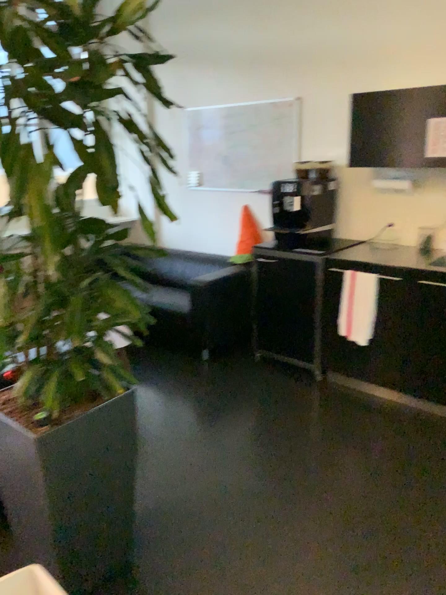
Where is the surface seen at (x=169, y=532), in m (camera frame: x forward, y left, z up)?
(2.11, 0.22, -1.03)

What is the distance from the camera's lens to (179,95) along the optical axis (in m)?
4.37

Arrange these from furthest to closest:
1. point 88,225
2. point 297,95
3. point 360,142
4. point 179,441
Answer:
point 297,95 > point 360,142 > point 179,441 > point 88,225

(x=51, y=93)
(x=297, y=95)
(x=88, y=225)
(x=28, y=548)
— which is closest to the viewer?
(x=51, y=93)

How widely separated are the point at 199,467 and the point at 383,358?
1305mm

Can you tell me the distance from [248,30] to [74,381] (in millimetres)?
3064

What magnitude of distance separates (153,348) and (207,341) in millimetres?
518

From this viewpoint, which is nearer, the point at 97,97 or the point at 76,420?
the point at 97,97

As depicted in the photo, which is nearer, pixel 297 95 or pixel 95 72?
pixel 95 72

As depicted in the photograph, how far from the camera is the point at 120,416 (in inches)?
70.1

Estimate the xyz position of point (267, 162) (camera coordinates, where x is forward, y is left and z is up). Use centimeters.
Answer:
(394, -36, 103)

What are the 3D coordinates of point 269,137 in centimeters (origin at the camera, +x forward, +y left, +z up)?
(387, -37, 121)

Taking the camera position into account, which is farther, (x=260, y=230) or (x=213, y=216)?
(x=213, y=216)

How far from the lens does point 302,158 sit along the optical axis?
12.3ft

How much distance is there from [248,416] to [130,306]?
5.43 ft

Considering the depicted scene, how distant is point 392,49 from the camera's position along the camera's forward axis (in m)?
3.14

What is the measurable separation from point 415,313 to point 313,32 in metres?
2.03

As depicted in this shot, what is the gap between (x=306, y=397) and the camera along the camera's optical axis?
10.6ft

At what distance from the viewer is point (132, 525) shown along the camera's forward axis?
2.09 m

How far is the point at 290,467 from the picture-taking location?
2.52 m

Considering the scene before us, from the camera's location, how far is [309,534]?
2.07 metres

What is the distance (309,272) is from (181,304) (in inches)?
39.8

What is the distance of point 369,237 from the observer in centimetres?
355
